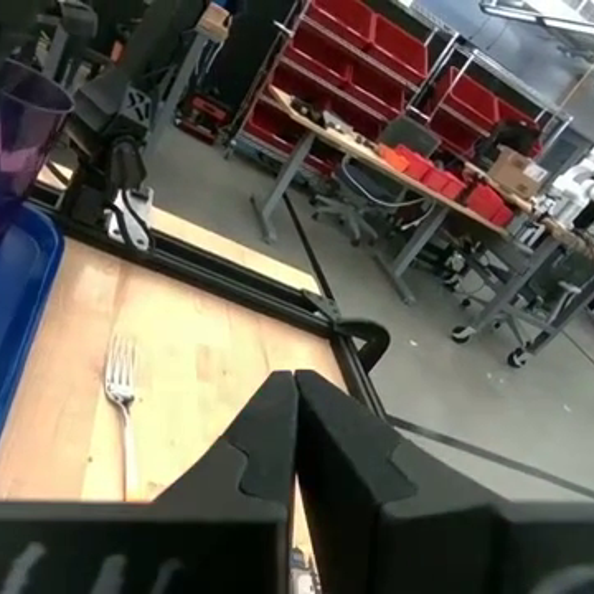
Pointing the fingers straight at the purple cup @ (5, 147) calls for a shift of 21.5 cm left and 1.7 cm up.
